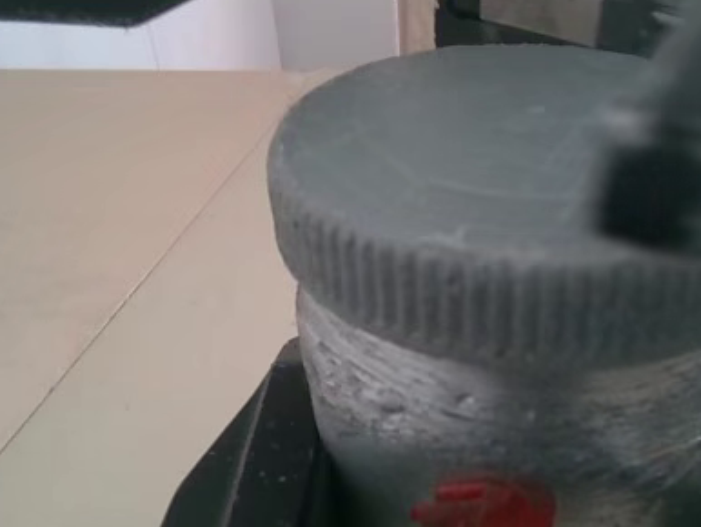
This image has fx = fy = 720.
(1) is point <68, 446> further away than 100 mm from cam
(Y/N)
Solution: Y
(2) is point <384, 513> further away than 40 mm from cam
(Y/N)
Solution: Y
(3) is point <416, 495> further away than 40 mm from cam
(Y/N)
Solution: Y
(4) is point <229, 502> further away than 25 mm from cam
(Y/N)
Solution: Y
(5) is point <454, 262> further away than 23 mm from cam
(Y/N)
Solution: Y
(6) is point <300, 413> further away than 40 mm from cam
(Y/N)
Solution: Y
